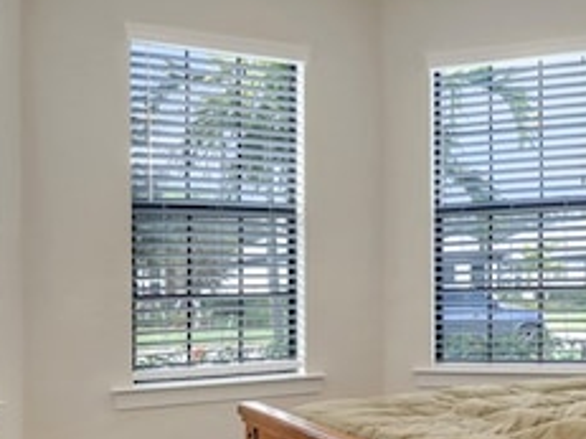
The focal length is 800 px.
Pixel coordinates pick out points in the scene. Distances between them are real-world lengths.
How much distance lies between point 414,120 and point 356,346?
1.29 metres

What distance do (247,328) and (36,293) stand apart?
1052mm

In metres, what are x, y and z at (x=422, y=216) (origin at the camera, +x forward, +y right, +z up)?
(4.38, 0.72, 0.01)

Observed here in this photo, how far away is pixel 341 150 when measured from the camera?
174 inches

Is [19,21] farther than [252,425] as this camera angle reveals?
Yes

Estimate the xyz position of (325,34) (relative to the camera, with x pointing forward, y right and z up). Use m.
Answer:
(4.43, 0.19, 0.98)

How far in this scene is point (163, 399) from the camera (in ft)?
12.8

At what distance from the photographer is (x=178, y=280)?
160 inches

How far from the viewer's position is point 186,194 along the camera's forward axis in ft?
13.4

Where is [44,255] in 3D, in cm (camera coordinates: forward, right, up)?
(376, -112, -18)

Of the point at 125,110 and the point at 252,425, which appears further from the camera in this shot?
the point at 125,110

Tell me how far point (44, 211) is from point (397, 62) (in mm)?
2040

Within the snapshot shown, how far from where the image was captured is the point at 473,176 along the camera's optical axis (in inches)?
172

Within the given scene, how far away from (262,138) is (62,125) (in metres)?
1.00

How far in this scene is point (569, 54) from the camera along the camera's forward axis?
4191mm

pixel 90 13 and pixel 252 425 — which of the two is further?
pixel 90 13

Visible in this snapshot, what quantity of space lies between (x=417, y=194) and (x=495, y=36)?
36.5 inches

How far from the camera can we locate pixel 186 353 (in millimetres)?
4055

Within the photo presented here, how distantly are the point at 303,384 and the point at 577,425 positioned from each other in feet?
7.62

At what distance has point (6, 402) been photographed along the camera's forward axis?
140 inches

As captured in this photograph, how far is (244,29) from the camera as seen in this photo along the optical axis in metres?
4.26
